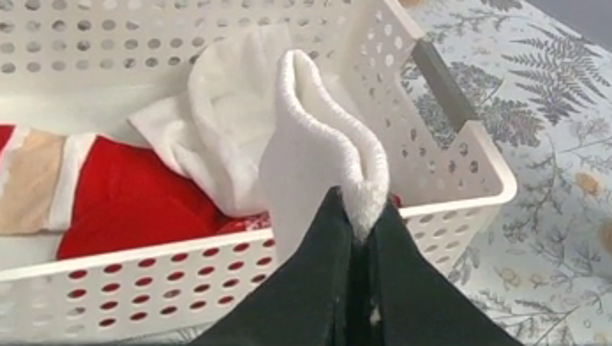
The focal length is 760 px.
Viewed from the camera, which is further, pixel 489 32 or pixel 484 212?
pixel 489 32

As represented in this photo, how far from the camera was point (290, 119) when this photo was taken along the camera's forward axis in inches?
6.27

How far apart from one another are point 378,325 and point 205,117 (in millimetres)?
408

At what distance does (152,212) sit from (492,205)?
19.2 centimetres

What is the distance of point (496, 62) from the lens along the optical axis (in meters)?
0.655

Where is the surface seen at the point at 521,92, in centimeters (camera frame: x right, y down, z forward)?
(18.5, -6.9, 63.3)

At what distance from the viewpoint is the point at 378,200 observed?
5.13 inches

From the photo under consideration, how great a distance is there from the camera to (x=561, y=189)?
558 mm

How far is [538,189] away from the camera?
55.2 cm

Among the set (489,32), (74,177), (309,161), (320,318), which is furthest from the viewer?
(489,32)

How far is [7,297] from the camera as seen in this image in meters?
0.334

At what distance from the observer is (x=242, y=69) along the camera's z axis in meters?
0.530

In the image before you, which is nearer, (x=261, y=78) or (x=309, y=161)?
(x=309, y=161)

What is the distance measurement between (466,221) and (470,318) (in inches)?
13.46

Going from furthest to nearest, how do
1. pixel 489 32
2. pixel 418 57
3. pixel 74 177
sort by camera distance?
pixel 489 32 > pixel 418 57 > pixel 74 177

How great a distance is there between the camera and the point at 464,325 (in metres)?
0.085

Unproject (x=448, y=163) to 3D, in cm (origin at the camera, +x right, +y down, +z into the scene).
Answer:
(9.0, -0.6, 47.2)

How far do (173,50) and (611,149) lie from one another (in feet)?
1.172

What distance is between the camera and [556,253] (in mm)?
513

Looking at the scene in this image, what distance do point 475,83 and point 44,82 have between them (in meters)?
0.334

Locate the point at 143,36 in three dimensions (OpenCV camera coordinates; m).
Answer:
(-0.105, -0.090, 0.503)
